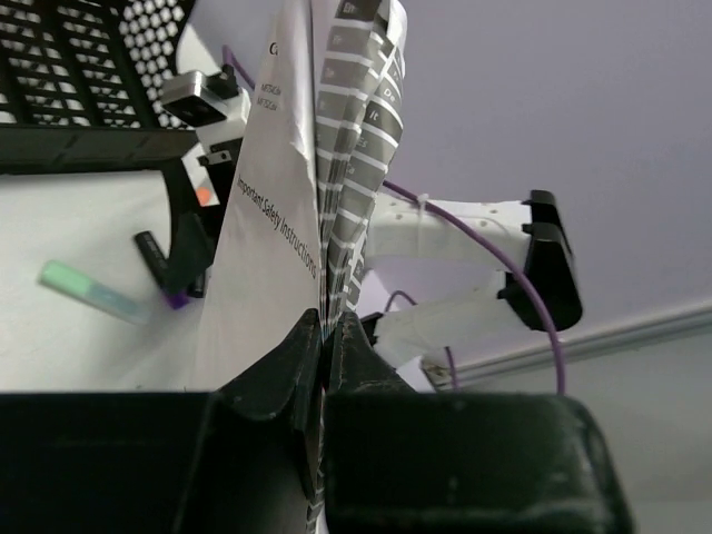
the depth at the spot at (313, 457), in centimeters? 10.1 cm.
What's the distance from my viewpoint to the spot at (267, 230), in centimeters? 18.2 cm.
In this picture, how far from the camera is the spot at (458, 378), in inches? 39.5 in.
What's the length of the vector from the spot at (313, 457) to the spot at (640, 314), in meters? 0.867 m.
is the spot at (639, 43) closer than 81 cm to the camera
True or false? True.
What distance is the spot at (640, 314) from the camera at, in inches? 30.8 in.
